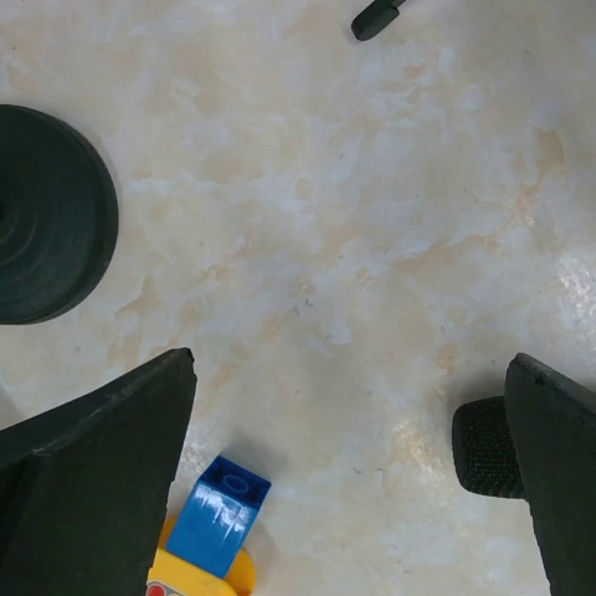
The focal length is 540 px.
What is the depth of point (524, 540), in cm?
26.8
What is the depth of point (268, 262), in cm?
26.9
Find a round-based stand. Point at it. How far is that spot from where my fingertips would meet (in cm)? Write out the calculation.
Where the fingertips would meet: at (343, 368), depth ~ 14.9 cm
Round-based stand: at (15, 272), depth ~ 25.9 cm
Forward = object depth - fingertip depth = 25.9 - 14.9 = 11.0 cm
Right of the fingertips ~ -16.0 cm
Down from the fingertips ~ -3.2 cm
Distance = sqrt(forward**2 + right**2 + down**2) = sqrt(11.0**2 + (-16.0)**2 + (-3.2)**2) = 19.7 cm
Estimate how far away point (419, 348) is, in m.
0.27
